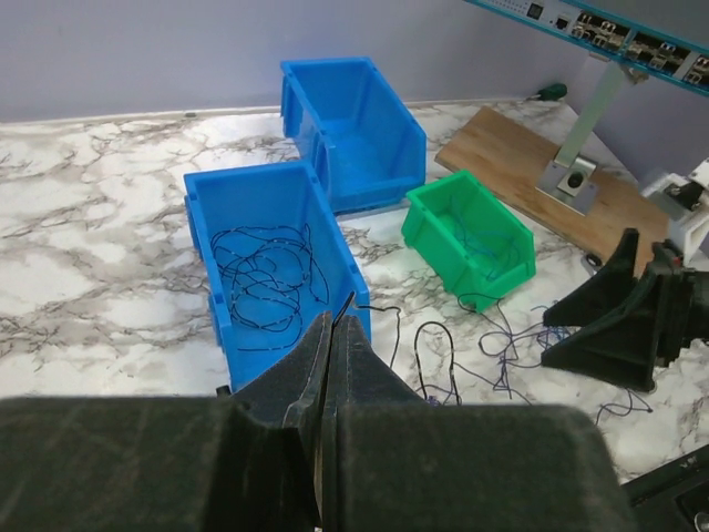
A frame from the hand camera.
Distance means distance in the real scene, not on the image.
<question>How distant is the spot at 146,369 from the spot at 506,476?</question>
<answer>Estimated: 510 millimeters.</answer>
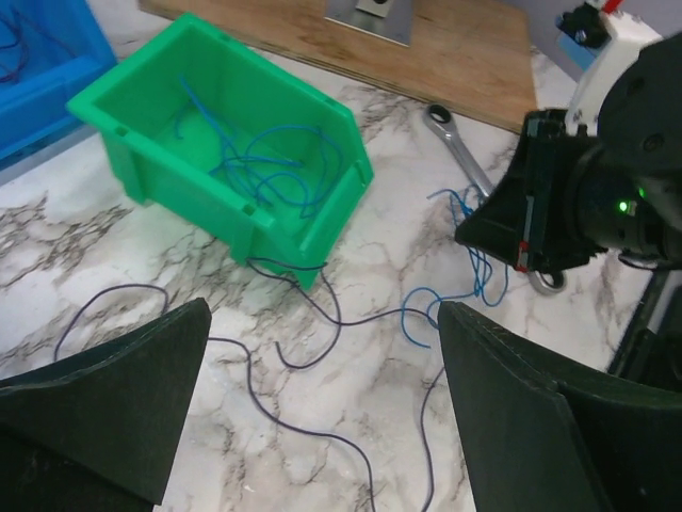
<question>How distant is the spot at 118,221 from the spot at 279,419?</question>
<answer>Estimated: 184 millimeters.</answer>
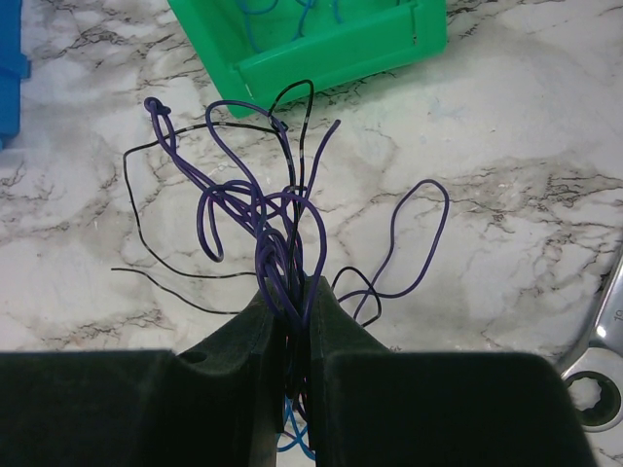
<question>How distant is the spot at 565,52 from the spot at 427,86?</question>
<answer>Estimated: 75 millimeters.</answer>
